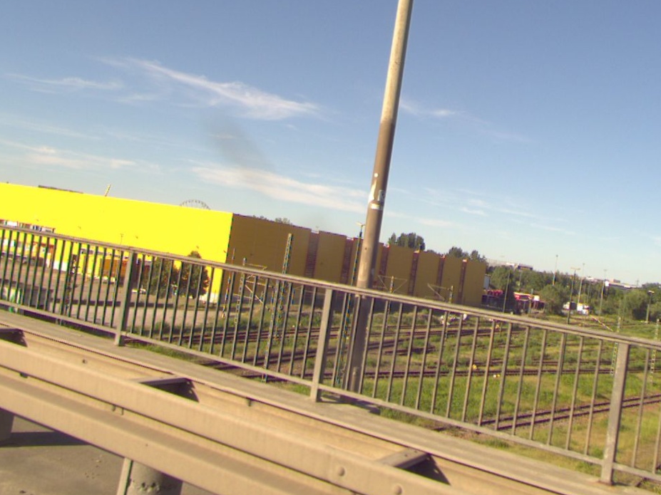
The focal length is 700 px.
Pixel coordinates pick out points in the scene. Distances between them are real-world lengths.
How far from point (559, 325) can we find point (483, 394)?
183ft

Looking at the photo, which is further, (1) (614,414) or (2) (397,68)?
(1) (614,414)

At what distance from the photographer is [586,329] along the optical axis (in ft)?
15.7

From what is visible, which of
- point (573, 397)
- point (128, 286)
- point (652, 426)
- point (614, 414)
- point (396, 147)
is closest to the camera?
point (396, 147)

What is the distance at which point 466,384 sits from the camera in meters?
61.8

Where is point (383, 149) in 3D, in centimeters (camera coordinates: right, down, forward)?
(48, -85, 622)

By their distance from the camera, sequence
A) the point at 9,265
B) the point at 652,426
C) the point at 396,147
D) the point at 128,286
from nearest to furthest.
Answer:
1. the point at 396,147
2. the point at 128,286
3. the point at 9,265
4. the point at 652,426

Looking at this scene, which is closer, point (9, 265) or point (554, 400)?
point (9, 265)

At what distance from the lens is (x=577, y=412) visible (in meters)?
59.4

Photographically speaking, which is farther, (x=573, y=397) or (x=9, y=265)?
(x=573, y=397)

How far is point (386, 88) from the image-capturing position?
5.95 m

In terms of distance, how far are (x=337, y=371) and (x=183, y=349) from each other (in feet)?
43.0

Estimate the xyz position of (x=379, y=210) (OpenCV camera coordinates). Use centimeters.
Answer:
(45, -32, 623)

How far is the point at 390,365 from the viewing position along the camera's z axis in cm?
7107

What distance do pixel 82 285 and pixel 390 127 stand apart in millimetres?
3831

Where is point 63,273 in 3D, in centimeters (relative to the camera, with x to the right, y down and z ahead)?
(-295, 27, 820)

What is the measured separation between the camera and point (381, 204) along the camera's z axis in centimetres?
621

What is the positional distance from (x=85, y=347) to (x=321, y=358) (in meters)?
19.8

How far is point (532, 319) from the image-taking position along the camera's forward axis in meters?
5.04

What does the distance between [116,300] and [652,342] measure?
17.5 ft

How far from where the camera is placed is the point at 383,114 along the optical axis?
614cm

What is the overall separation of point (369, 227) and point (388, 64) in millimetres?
1386

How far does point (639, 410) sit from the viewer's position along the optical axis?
6454 centimetres
